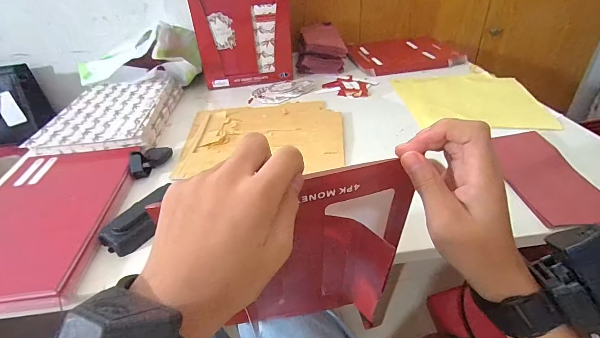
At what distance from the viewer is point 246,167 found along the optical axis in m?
0.18

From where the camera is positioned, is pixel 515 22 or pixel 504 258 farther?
pixel 515 22

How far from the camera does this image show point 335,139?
0.51 meters

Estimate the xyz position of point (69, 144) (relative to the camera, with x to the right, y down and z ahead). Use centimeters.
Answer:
(-36.6, -3.8, 49.8)

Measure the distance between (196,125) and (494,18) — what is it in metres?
0.97

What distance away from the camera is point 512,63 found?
106.7cm

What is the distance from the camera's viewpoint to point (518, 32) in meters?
1.01

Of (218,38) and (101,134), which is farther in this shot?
(218,38)

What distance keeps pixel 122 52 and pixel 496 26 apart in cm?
108.2

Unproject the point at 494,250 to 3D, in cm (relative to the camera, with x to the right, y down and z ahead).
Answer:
(12.5, 5.3, 20.2)

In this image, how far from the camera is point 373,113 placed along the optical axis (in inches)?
23.16

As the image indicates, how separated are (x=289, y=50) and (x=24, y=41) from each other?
73.4 cm

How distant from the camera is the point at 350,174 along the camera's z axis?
228 mm

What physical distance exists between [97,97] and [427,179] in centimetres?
67.3

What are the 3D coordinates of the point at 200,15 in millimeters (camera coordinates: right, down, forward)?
(-202, -309, 635)

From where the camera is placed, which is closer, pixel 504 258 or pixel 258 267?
pixel 258 267

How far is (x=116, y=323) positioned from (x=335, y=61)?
0.74 m

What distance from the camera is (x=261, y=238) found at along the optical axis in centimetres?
16.3

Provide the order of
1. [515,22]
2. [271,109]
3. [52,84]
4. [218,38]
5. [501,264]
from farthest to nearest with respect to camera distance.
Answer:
[515,22]
[52,84]
[218,38]
[271,109]
[501,264]

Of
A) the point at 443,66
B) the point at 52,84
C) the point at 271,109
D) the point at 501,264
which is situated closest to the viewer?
the point at 501,264

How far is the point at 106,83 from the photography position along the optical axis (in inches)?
27.13

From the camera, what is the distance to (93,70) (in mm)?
672

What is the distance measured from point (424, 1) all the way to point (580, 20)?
1.728 ft
